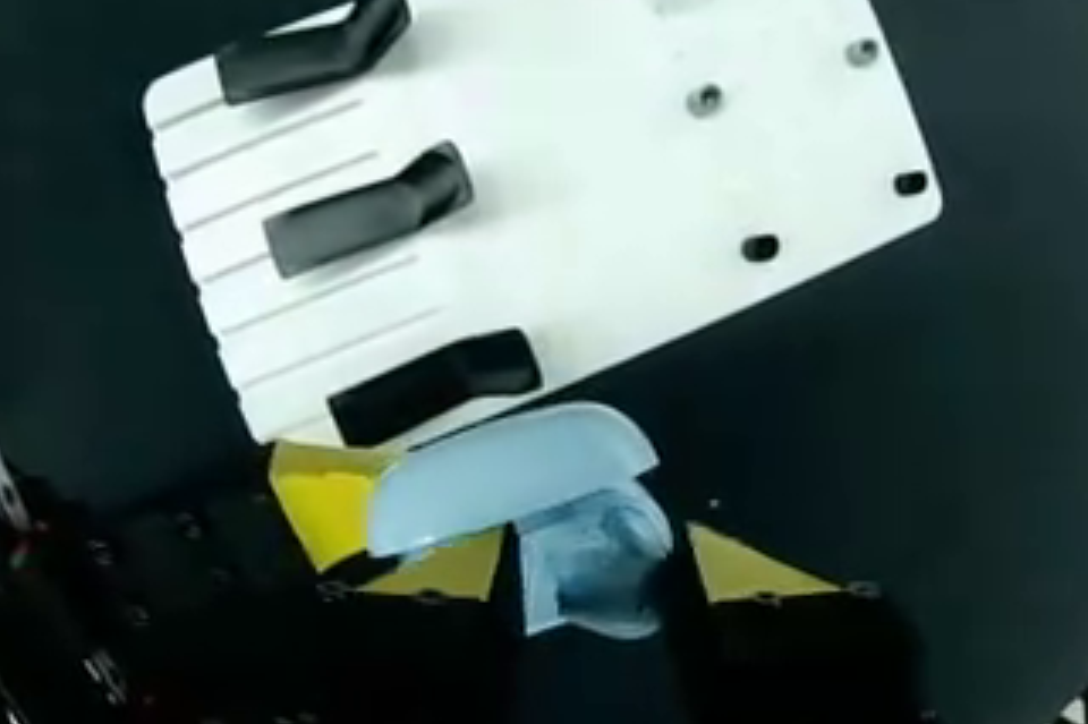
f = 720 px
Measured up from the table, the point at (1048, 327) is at 0 millimetres.
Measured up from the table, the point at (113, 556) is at 138 millimetres.
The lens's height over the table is 262 millimetres.
